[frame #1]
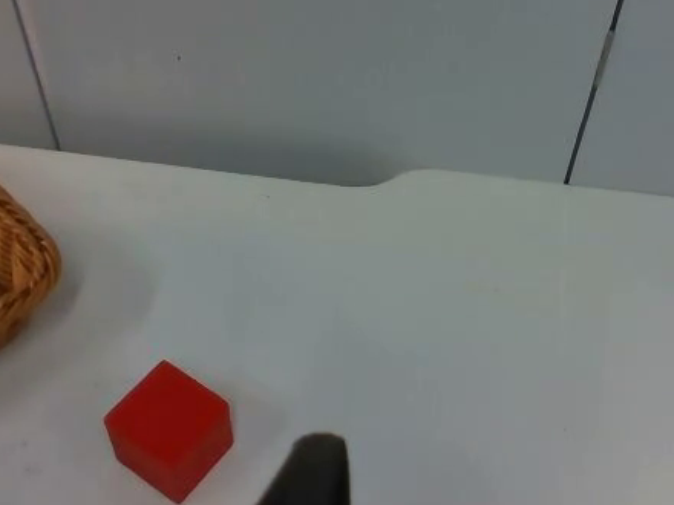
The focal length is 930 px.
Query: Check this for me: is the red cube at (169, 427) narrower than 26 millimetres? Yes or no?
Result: no
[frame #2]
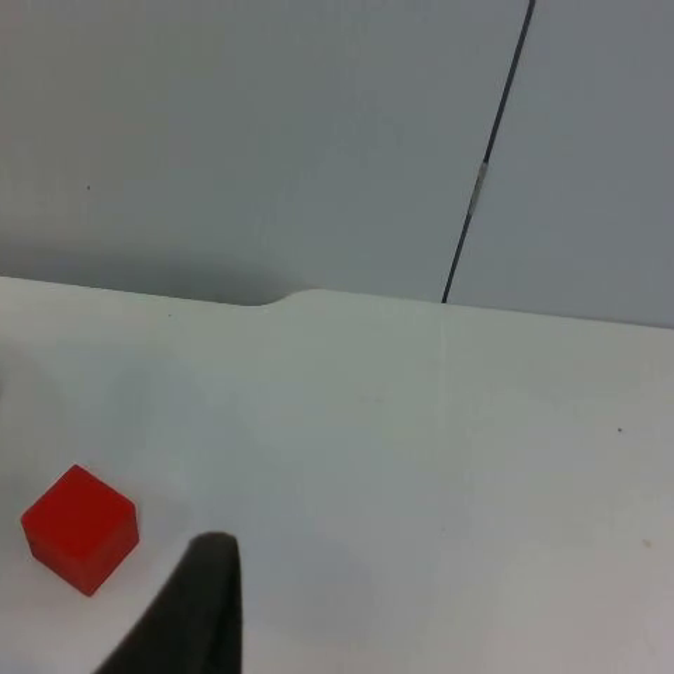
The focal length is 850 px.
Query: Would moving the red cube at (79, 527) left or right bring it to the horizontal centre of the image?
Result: right
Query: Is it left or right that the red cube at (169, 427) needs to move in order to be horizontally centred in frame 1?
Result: right
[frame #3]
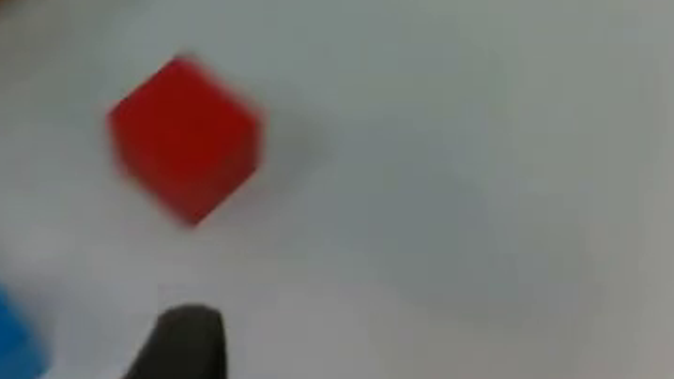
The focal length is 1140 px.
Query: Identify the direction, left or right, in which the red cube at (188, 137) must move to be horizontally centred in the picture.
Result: right
